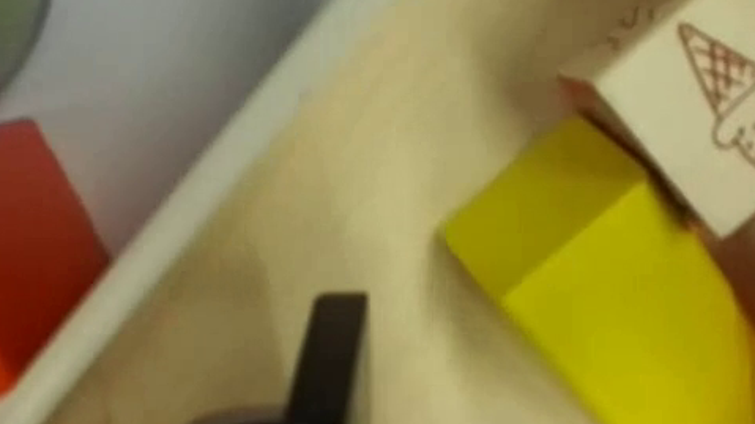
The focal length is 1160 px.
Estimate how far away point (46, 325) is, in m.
0.140
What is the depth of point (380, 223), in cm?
17.9
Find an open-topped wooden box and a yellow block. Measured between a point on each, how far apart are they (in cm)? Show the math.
Open-topped wooden box: at (404, 101), depth ≈ 17.7 cm
Yellow block: at (624, 314), depth ≈ 16.1 cm
Difference in the image plane ≈ 4.4 cm
Depth difference = 17.7 − 16.1 = 1.6 cm
Total distance = √(difference in the image plane² + depth difference²) = √(4.4² + 1.6²) = 4.7 cm
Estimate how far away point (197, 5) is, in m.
0.173
